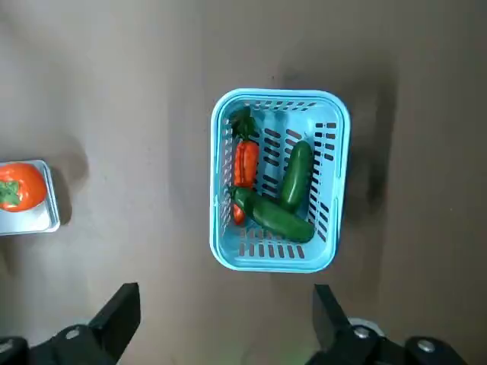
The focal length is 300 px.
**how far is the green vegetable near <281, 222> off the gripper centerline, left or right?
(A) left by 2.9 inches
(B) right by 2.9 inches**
(B) right by 2.9 inches

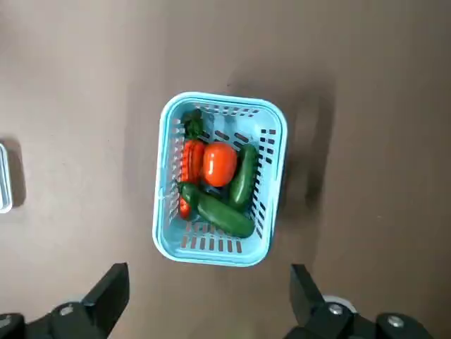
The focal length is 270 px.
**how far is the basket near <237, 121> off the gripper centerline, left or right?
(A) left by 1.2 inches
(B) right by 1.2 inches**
(B) right by 1.2 inches

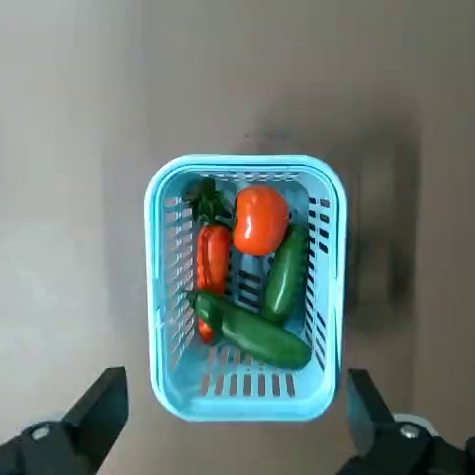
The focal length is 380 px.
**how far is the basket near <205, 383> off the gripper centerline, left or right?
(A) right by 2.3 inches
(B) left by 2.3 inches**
(B) left by 2.3 inches

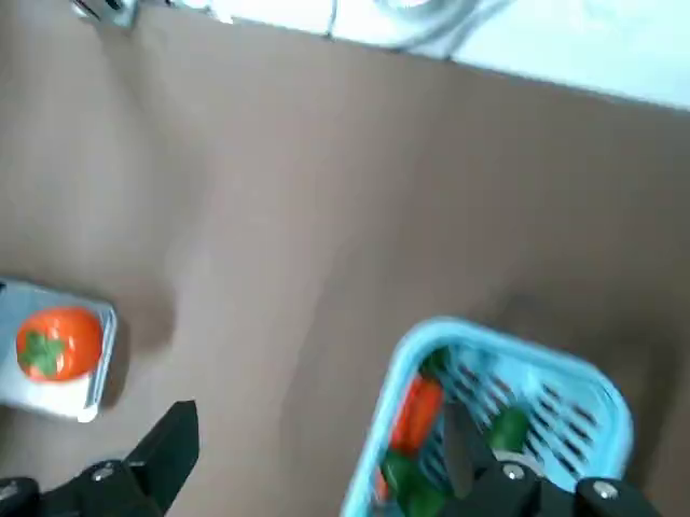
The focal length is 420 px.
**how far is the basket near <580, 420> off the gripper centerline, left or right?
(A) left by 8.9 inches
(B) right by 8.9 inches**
(B) right by 8.9 inches

